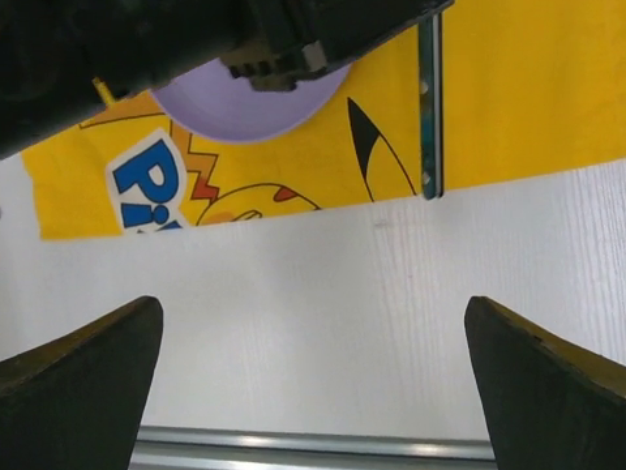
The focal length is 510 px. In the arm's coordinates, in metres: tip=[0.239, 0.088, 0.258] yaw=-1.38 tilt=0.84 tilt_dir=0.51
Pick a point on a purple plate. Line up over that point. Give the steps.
Purple plate: at (218, 107)
Spot straight below the gripper: (426, 232)
Error right in the image ≈ -0.168 m
Error up in the image ≈ 0.098 m
Image right, in the arm's axes = (cos(yaw), sin(yaw)) = (cos(-1.38), sin(-1.38)) = (0.190, -0.982)
Image up, in the arm's axes = (-sin(yaw), cos(yaw)) = (0.982, 0.190)
Move = error right × image right + error up × image up = -0.168 × (0.190, -0.982) + 0.098 × (0.982, 0.190) = (0.064, 0.184) m
Target = tip + move = (0.239, 0.088) + (0.064, 0.184) = (0.303, 0.272) m
Distance to move = √(0.064² + 0.184²) = 0.195 m
Lined up to begin with (within 0.02 m)? 0.195 ≥ 0.02, so no
